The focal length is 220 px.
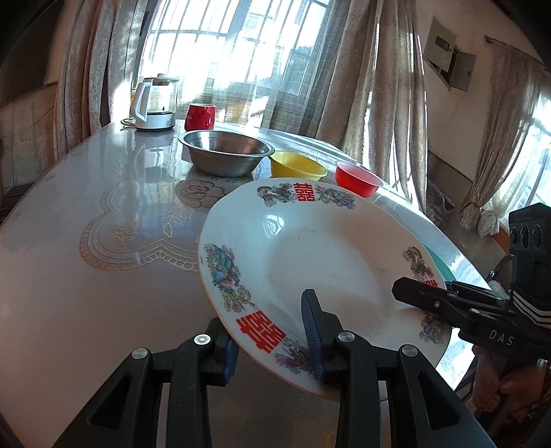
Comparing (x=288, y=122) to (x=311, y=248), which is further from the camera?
(x=288, y=122)

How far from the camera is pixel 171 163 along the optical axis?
351mm

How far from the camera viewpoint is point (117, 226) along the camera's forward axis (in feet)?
0.630

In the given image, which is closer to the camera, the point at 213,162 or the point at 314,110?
the point at 213,162

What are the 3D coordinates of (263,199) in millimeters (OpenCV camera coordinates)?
(-10, -20, 179)

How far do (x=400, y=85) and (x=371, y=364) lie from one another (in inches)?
55.10

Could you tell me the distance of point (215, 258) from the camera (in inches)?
4.48

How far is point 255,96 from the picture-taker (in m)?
0.965

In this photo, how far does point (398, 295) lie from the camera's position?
0.451ft

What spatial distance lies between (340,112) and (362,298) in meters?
1.133

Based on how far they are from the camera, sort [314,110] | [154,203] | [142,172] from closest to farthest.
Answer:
[154,203]
[142,172]
[314,110]

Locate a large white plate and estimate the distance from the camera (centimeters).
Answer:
(309, 261), 16.5 centimeters

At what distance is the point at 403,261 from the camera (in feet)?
0.560

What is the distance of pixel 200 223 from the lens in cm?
23.6

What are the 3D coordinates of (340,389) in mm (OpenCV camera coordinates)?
(25, 61, 59)

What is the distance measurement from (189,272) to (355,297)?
0.142 metres

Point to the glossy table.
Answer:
[82,240]

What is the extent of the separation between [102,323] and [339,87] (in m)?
1.239

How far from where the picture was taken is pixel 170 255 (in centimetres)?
18.6
